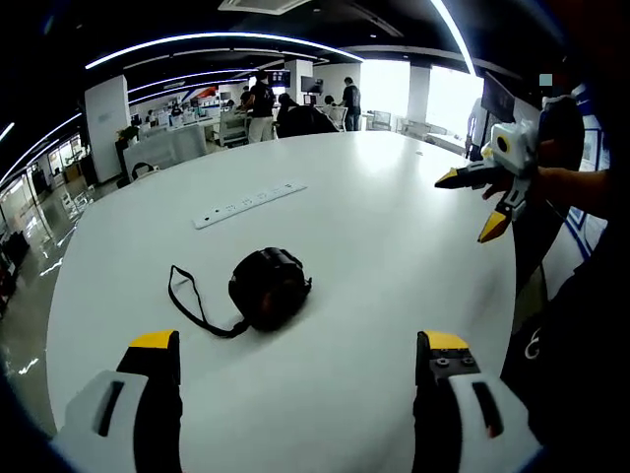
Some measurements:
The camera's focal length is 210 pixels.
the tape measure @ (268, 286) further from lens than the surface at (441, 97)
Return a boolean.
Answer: false
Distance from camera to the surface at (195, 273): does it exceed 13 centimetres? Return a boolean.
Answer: true
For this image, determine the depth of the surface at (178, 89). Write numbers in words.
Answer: four hundred twenty-four centimetres
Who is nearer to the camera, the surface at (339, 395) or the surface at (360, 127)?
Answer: the surface at (339, 395)
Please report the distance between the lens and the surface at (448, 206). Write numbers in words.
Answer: fifty-one centimetres
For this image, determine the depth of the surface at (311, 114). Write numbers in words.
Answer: one hundred thirty-eight centimetres
